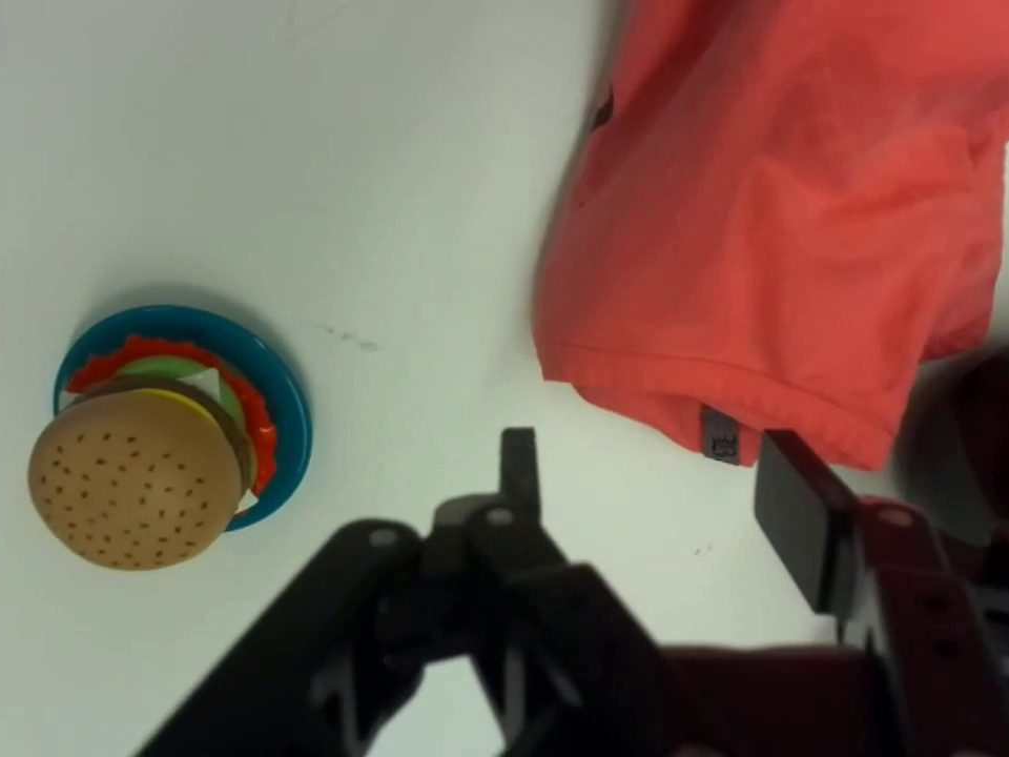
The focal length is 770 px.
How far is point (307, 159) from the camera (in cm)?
27.3
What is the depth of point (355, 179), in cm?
27.4
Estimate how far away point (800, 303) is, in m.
0.23
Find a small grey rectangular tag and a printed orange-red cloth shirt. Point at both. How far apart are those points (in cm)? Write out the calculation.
Small grey rectangular tag: at (717, 424), depth ≈ 25.4 cm
Printed orange-red cloth shirt: at (773, 264), depth ≈ 22.4 cm
Gap across the image ≈ 4.9 cm
Depth gap = 25.4 - 22.4 = 3.0 cm
Distance = √(gap across the image² + depth gap²) = √(4.9² + 3.0²) = 5.7 cm
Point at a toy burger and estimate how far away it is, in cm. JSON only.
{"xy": [170, 450], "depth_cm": 25.1}
